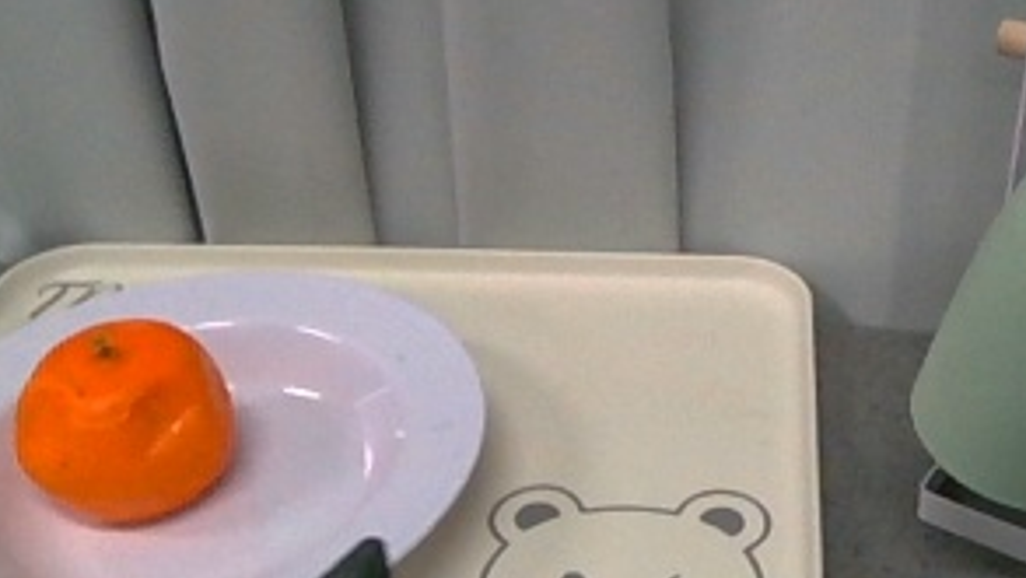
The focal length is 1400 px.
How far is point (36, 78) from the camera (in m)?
0.64
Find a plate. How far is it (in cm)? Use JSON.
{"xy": [323, 457], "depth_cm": 55.2}
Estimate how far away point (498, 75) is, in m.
0.61
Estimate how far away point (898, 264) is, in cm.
62.8
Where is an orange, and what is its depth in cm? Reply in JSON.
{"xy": [124, 418], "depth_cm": 49.3}
